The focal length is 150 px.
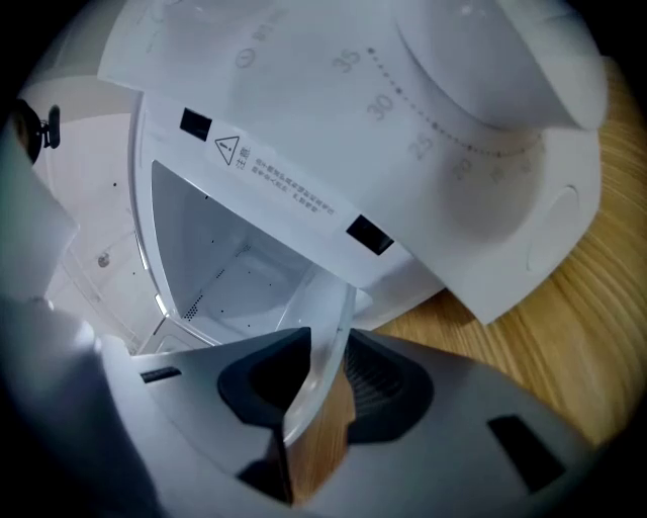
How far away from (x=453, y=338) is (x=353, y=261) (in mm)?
89

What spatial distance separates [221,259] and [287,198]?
0.320m

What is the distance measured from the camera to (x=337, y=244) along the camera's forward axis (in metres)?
0.076

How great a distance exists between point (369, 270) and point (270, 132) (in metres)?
0.081

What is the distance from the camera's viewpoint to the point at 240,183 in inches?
2.45

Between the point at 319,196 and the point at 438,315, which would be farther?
the point at 438,315

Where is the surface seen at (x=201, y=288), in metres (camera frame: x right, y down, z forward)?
(-0.245, 0.066, 0.245)

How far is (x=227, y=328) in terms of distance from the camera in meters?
0.249

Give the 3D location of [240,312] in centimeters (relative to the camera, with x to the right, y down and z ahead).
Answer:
(-18.6, 12.1, 28.9)

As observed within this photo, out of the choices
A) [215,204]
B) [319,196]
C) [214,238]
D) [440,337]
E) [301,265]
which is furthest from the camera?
[301,265]

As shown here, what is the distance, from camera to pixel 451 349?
0.076 meters

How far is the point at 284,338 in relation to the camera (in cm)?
7.7

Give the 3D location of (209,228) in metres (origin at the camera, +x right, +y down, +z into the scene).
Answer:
(-0.201, -0.046, 0.222)

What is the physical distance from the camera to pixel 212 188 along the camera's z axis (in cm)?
6.4

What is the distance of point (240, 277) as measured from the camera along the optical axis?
0.334 m

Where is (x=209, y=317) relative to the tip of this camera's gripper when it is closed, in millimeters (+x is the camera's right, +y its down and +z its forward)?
(-215, 65, 129)

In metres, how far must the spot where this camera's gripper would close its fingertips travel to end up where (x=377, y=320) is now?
0.047

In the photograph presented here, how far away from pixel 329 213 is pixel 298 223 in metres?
0.015

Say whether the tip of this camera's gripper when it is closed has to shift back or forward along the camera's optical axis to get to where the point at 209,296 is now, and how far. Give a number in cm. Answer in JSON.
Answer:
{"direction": "forward", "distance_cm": 15.0}

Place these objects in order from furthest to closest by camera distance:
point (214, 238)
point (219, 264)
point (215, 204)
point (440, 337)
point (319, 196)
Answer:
point (219, 264), point (214, 238), point (215, 204), point (440, 337), point (319, 196)

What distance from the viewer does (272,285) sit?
1.233 ft

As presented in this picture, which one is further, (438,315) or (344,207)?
(438,315)

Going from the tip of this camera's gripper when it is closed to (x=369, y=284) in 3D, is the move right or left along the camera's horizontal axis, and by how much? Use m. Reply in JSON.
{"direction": "right", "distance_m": 0.033}

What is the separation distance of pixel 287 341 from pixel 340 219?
0.228 ft

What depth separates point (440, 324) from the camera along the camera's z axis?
0.093m

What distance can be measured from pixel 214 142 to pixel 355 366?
0.482 ft
